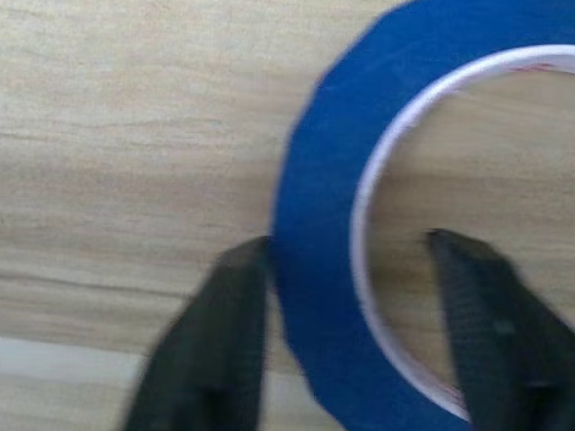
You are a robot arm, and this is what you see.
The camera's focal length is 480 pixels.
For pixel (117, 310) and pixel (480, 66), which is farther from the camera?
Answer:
pixel (117, 310)
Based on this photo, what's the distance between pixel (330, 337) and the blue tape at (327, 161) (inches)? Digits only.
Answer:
1.5
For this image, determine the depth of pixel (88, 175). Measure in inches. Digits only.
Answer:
4.7
